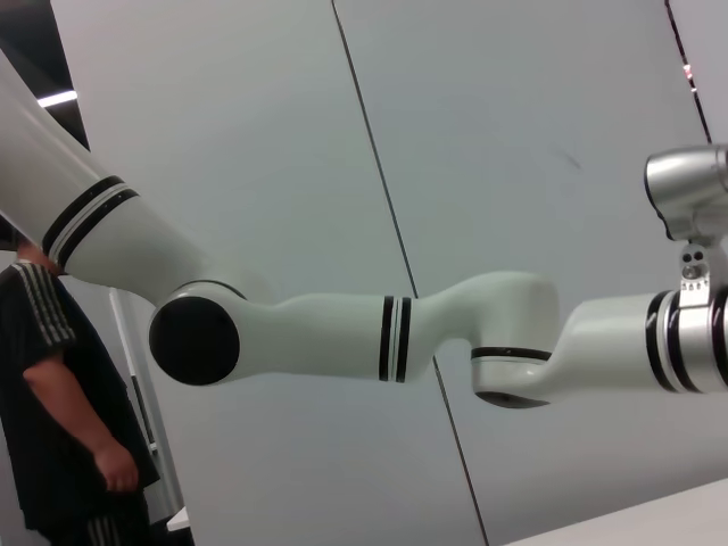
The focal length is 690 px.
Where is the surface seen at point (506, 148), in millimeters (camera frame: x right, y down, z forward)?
(172, -162, 881)

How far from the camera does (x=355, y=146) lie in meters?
0.906

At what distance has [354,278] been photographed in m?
0.897

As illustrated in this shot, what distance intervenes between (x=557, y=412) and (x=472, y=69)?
1.468 ft

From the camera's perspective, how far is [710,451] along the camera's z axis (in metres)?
0.829

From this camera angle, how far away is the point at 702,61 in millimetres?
840

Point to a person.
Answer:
(68,397)

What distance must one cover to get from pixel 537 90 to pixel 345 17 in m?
0.269

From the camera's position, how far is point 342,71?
91.1cm

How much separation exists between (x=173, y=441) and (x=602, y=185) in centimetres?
65.4

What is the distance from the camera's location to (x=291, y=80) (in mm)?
919

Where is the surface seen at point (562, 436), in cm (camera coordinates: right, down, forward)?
(23.4, 19.8, 85.0)

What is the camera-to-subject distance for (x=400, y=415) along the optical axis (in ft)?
2.898

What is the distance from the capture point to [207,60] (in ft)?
3.067

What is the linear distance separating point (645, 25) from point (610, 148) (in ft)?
0.535
